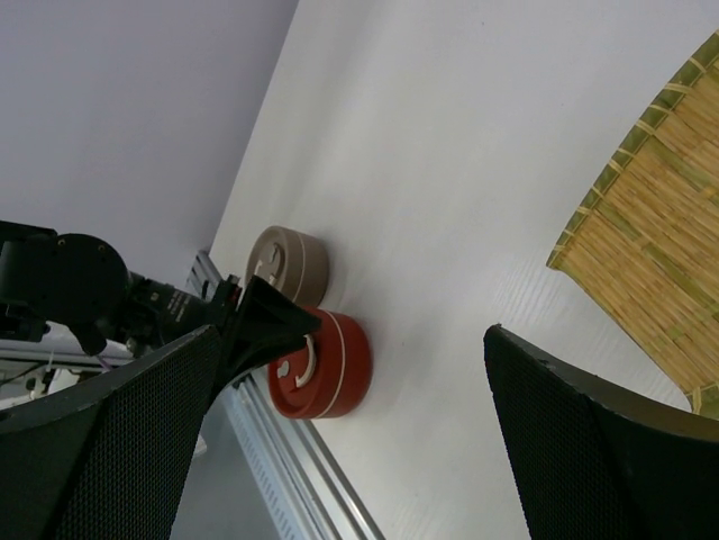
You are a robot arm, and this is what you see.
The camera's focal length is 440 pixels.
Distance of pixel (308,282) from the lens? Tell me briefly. The camera is separated from pixel (308,282) by 533 mm.
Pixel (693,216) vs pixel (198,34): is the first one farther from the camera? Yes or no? No
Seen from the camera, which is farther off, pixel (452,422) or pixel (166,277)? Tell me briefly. Between pixel (452,422) and pixel (166,277), the one lying at greater depth is pixel (166,277).
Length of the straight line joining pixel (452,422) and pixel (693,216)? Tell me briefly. The Euclidean distance from pixel (452,422) to pixel (693,216) measures 228 mm.
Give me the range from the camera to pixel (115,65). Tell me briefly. From where the picture was taken, pixel (115,65) is about 768 mm away.
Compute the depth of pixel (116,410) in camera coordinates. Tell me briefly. Seen from the camera, pixel (116,410) lies at a depth of 86 mm.
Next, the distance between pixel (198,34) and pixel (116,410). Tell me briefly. The direct distance between pixel (198,34) and pixel (116,410) works out to 900 mm.
